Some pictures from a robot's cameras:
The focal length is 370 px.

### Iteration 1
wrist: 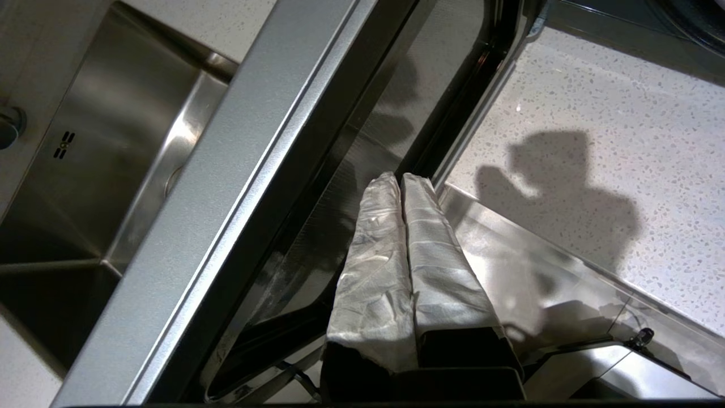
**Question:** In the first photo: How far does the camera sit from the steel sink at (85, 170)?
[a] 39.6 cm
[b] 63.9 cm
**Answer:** [b] 63.9 cm

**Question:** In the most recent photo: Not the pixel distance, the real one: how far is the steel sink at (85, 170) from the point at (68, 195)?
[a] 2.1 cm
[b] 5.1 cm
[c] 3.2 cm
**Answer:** [b] 5.1 cm


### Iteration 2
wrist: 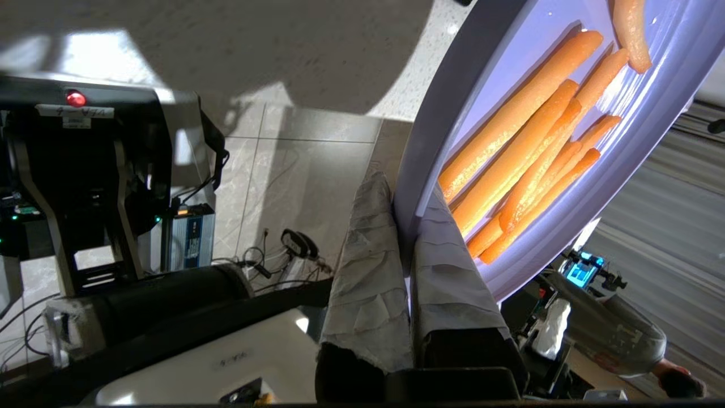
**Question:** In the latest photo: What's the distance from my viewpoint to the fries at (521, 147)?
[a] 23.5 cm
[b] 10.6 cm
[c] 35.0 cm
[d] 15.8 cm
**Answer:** [d] 15.8 cm

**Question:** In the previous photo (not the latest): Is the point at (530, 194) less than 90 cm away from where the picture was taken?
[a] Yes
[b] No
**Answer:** [a] Yes

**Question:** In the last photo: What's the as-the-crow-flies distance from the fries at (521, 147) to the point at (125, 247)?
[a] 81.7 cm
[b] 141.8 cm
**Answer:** [a] 81.7 cm

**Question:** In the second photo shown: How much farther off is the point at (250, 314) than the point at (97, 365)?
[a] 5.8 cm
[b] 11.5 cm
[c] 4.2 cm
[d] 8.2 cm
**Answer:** [d] 8.2 cm

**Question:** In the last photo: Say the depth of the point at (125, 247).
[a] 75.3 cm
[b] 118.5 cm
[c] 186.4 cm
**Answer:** [a] 75.3 cm

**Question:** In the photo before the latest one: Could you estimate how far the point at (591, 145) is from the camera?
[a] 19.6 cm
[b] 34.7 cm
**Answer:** [b] 34.7 cm

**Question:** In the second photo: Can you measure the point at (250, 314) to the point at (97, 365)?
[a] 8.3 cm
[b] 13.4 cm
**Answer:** [b] 13.4 cm

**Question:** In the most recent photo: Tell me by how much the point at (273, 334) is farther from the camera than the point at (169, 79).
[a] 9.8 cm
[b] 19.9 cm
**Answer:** [b] 19.9 cm

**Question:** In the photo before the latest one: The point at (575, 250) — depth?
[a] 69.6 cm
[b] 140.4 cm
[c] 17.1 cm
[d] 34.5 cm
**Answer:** [d] 34.5 cm

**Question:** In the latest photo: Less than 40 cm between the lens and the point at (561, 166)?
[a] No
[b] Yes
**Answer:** [b] Yes

